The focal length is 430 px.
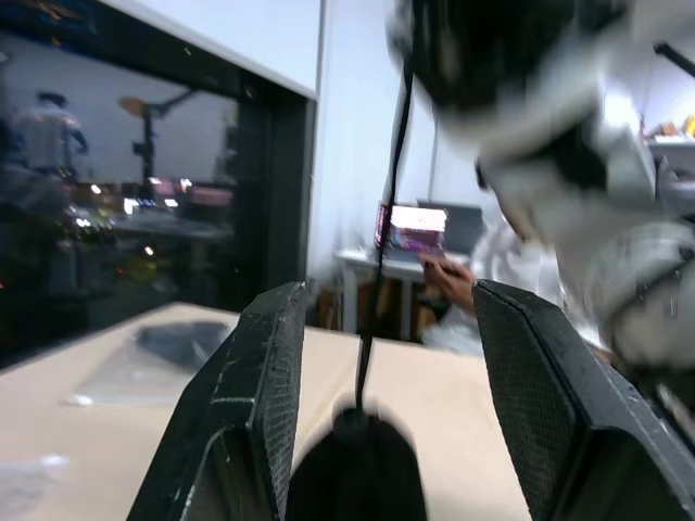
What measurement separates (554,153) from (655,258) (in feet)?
0.214

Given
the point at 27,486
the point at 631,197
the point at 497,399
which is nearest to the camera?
the point at 497,399

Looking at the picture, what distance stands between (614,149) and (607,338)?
94 mm

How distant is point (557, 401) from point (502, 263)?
39.37 inches

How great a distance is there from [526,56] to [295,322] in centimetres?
10.7

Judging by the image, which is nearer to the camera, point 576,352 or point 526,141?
point 576,352

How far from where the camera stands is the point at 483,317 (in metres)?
0.100

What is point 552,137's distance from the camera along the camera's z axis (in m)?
0.158

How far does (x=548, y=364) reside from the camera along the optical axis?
0.065 meters

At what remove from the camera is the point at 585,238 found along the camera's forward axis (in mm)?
195

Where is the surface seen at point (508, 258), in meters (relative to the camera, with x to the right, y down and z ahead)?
(0.374, -0.008, 1.001)

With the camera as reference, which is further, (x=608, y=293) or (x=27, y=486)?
(x=27, y=486)

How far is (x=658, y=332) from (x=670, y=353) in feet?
0.034

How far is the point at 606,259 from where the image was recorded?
19.3 cm

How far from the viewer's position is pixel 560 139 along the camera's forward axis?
162 millimetres

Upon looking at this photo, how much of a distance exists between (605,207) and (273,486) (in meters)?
0.180

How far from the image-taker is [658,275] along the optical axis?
0.585 feet

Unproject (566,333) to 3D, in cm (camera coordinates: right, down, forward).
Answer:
(3.5, 1.2, 6.9)

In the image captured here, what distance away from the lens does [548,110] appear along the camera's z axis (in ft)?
0.459

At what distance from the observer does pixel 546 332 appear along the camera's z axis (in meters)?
0.070

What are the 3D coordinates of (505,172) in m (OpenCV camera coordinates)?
(0.068, -0.039, 0.185)

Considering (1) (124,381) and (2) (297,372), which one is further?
(1) (124,381)

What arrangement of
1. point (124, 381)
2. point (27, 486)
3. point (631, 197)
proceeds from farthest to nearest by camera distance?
point (124, 381)
point (27, 486)
point (631, 197)
